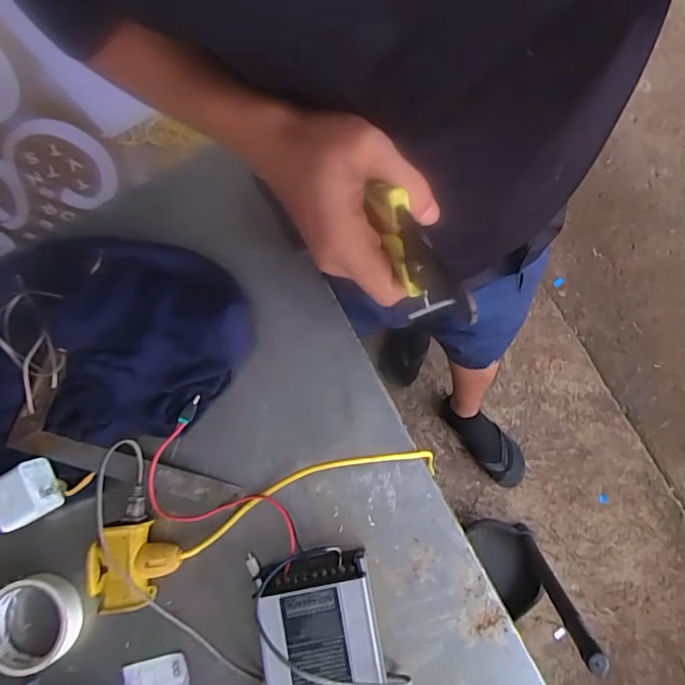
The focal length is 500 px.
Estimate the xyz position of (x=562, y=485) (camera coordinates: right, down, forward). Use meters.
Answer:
(0.559, 0.362, 1.220)

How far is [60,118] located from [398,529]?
47.79 inches

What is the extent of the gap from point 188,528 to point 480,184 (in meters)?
0.471

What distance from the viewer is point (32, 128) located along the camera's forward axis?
1.187m

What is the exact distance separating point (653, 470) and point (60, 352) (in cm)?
127.7

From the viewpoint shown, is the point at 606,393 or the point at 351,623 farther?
the point at 606,393

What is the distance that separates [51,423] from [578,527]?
3.811ft

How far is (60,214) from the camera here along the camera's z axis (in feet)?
4.305

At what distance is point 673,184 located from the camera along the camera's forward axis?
4.312 feet

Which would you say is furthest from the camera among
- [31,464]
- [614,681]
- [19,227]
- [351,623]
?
[19,227]

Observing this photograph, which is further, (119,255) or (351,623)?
(119,255)

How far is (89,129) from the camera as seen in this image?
1258 millimetres

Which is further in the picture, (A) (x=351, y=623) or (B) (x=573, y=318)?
(B) (x=573, y=318)

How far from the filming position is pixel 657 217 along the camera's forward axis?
1.309 meters

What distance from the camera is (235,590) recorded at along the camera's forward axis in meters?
0.536

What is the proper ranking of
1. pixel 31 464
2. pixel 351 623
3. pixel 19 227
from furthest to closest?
pixel 19 227
pixel 31 464
pixel 351 623

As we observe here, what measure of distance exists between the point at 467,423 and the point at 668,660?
0.717 m

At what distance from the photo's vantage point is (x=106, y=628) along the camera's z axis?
57.2cm

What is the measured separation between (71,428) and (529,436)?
1.049 meters

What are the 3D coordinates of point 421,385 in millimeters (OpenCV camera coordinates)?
(212, 112, 1299)

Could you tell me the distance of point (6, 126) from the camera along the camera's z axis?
1.150m

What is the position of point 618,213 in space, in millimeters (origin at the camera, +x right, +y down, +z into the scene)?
(761, -353, 1308)

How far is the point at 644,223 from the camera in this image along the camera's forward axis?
1.307 metres
